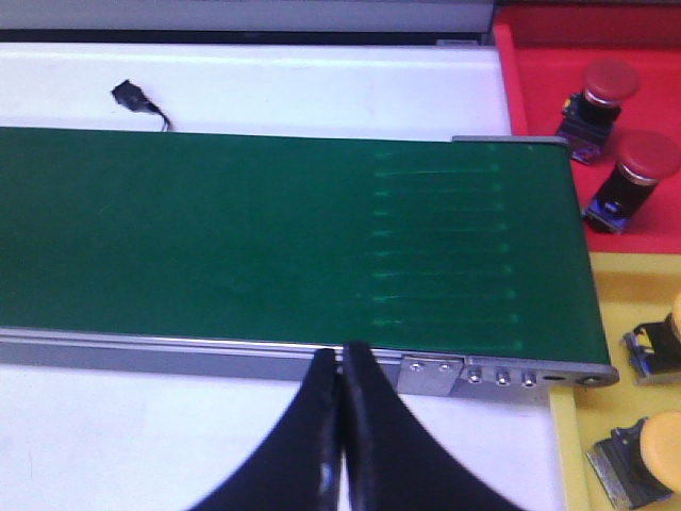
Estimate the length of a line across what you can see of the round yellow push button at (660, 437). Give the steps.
Actual size ≈ 3.1 cm
Edge pixels: (660, 413), (660, 481)
Size in pixels = 481 - 413 = 68 px
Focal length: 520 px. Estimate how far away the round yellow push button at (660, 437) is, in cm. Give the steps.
Depth = focal length × actual size / size in pixels = 520 × 3.1 / 68 = 23.7 cm
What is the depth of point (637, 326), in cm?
35.6
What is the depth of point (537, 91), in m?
0.47
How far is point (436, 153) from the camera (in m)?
0.35
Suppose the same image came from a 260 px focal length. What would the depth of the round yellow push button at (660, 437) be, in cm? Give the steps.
Depth = focal length × actual size / size in pixels = 260 × 3.1 / 68 = 11.9 cm
